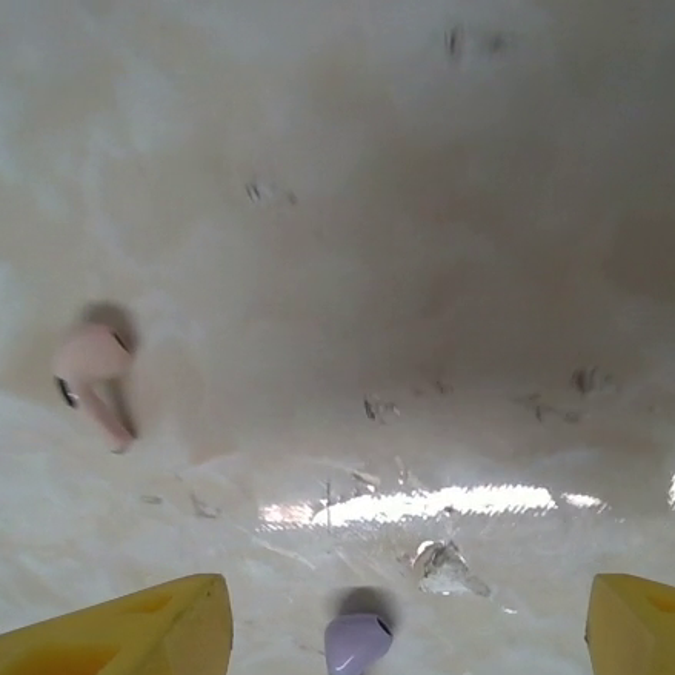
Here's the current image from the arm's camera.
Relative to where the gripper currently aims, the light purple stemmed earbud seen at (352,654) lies 13 mm to the left and 48 mm down.
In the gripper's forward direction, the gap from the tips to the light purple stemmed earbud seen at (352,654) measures 30 mm.
